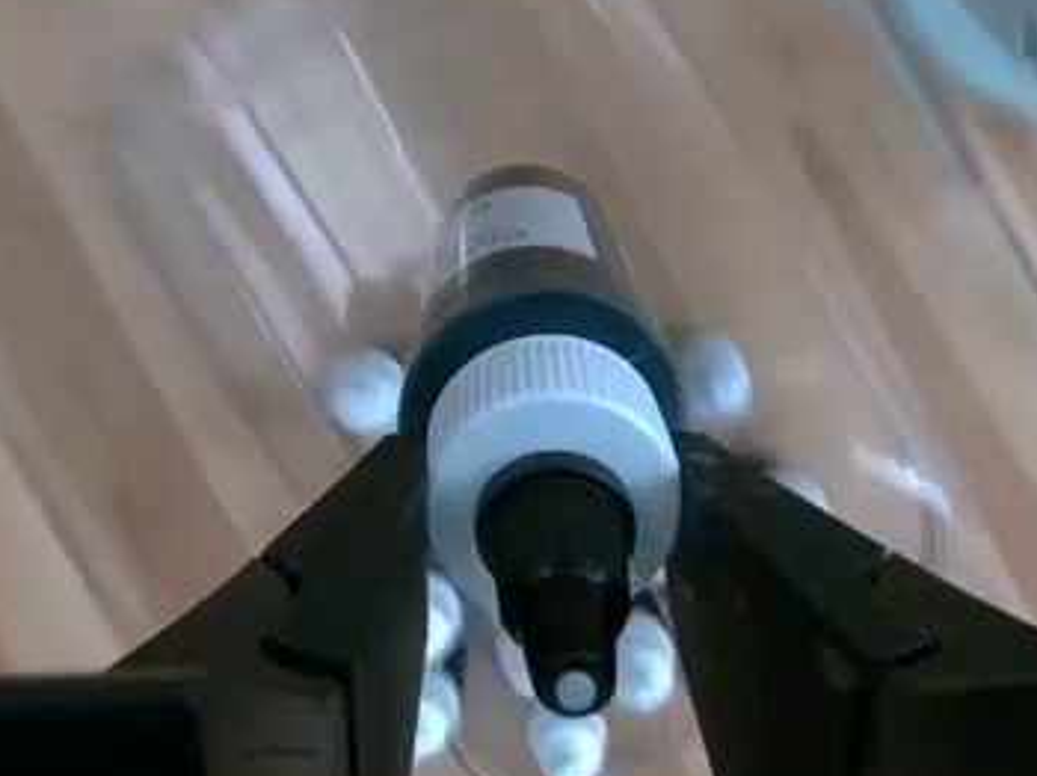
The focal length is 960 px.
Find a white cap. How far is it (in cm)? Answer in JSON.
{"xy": [552, 750], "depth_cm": 22.6}
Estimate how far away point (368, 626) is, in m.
0.07
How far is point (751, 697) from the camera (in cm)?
7.7
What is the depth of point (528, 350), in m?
0.10
